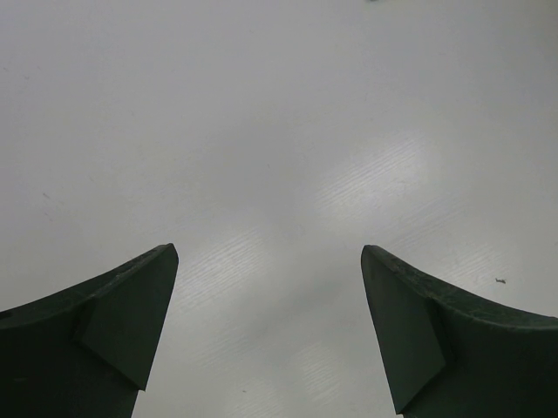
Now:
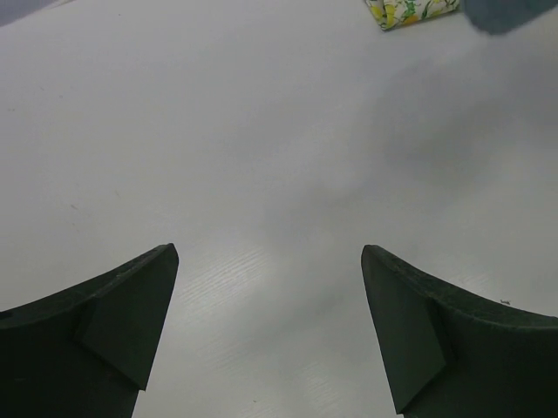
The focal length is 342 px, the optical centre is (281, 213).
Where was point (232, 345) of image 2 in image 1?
[219, 334]
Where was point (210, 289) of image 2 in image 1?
[194, 277]
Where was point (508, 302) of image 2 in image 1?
[504, 282]
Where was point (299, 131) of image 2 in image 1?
[284, 109]
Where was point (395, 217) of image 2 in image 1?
[386, 196]
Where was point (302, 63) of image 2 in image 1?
[285, 36]
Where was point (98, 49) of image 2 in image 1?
[67, 25]
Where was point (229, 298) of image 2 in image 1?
[215, 286]
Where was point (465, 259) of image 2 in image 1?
[460, 237]
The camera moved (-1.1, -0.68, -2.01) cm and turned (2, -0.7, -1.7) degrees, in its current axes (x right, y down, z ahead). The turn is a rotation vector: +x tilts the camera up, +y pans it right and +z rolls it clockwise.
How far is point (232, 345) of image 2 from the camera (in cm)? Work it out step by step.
In image 1: (219, 334)
Lens distortion: small
With the camera's turn undone = (219, 334) rotated by (-2, 0.7, 1.7) degrees = (219, 345)
Disparity in x = 219 − 232 = -13 px
Pixels from centre = 219 − 281 = -62 px
Depth = (focal length × move right − pixels from centre × move ahead) / disparity = (342 × (-1.1) − (-62) × (-2.01)) / (-13) = (-376.2 − 124.62) / (-13) = -500.82 / (-13) = 38.5 cm
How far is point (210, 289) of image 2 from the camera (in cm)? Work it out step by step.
In image 1: (194, 277)
Lens distortion: small
With the camera's turn undone = (194, 277) rotated by (-2, 0.7, 1.7) degrees = (196, 287)
Disparity in x = 196 − 210 = -14 px
Pixels from centre = 196 − 281 = -85 px
Depth = (focal length × move right − pixels from centre × move ahead) / disparity = (342 × (-1.1) − (-85) × (-2.01)) / (-14) = (-376.2 − 170.85) / (-14) = -547.05 / (-14) = 39.1 cm
